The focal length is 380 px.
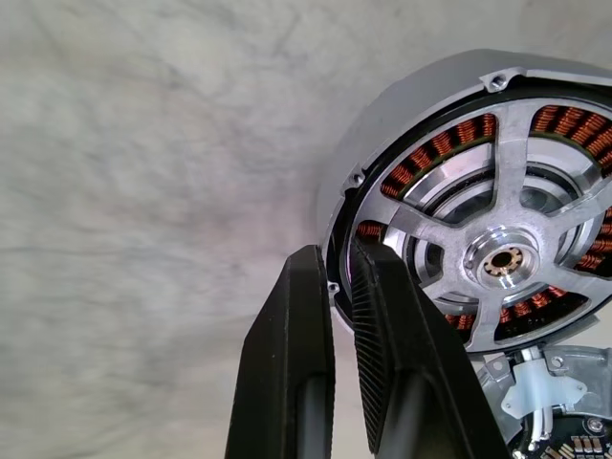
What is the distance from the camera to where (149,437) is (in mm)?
124

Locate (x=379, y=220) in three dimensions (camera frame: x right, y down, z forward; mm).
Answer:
(20, -3, 98)

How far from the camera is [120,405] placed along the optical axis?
0.118 metres

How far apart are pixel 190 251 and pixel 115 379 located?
4.6cm

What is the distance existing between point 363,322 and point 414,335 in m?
0.014

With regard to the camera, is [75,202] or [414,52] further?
[414,52]

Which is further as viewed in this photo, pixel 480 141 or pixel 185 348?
pixel 185 348

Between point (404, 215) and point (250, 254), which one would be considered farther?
point (250, 254)

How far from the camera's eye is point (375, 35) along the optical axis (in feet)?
0.391

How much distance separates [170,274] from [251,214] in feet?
0.101

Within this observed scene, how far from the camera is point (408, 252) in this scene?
4.12 inches

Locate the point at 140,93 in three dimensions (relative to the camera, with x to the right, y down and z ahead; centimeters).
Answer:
(-4.4, -3.7, 10.1)

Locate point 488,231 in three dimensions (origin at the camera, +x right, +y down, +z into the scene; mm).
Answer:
(49, 0, 98)

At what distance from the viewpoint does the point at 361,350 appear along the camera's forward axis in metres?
0.075

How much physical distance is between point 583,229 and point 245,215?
0.317 ft

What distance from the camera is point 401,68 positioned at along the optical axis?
0.124 metres

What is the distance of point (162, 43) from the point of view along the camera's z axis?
0.328 feet

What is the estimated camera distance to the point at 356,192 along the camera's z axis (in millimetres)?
95

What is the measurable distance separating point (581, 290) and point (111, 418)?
14.7 cm

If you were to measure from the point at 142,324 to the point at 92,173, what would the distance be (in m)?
0.047

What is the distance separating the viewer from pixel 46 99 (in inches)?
3.70
